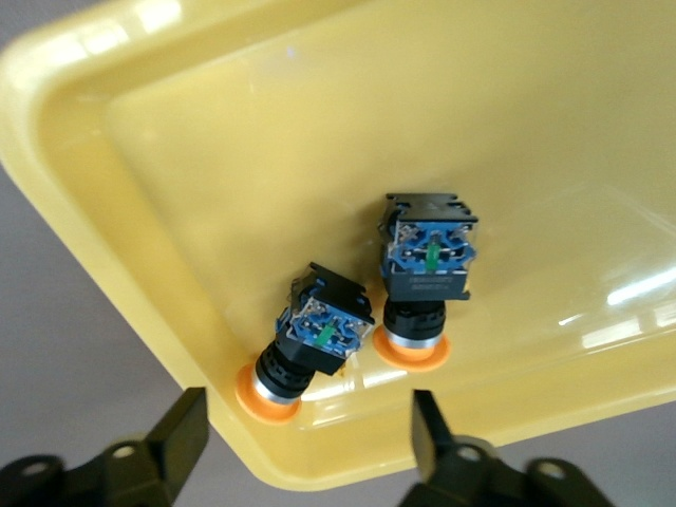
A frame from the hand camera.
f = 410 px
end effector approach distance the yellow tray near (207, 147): 1.3 cm
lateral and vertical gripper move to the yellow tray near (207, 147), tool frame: left 4.3 cm; up 10.2 cm
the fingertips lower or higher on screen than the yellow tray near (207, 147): lower
